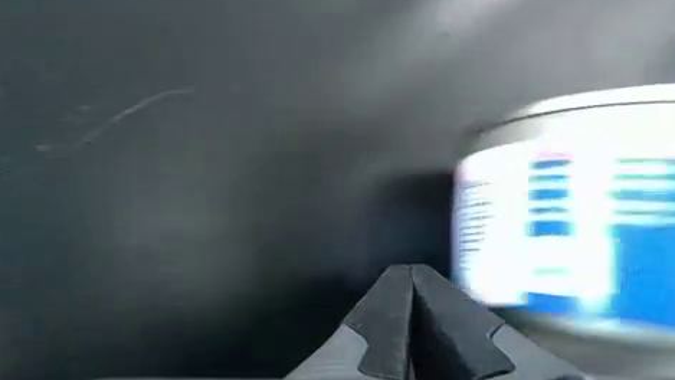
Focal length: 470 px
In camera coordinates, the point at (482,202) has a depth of 10.4 cm.
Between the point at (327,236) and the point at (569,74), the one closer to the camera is the point at (327,236).
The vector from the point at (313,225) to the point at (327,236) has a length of 0.5 cm.
